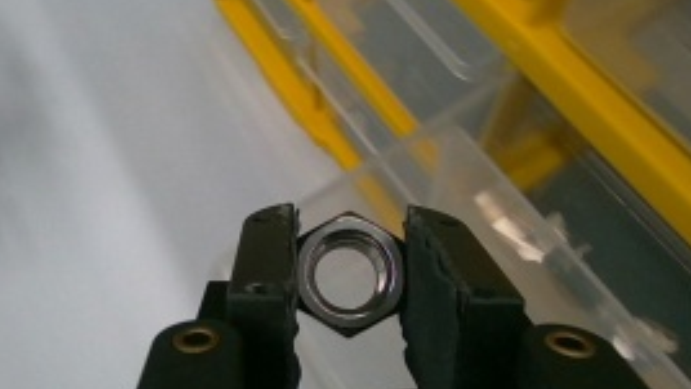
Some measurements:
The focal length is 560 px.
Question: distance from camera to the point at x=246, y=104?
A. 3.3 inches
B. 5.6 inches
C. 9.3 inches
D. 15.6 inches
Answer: D

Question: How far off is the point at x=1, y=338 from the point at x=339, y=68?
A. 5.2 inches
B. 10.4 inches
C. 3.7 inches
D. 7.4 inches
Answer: B

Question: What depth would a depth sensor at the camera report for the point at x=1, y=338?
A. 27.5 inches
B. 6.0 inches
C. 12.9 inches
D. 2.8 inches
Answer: C

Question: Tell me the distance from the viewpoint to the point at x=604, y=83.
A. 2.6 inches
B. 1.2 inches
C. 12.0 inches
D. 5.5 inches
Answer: D

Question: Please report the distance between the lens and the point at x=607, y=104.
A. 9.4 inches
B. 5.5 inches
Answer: B

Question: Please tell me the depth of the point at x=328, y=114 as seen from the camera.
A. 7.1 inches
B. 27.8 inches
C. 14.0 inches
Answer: C

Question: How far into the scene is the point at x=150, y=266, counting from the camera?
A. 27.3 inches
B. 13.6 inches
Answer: B

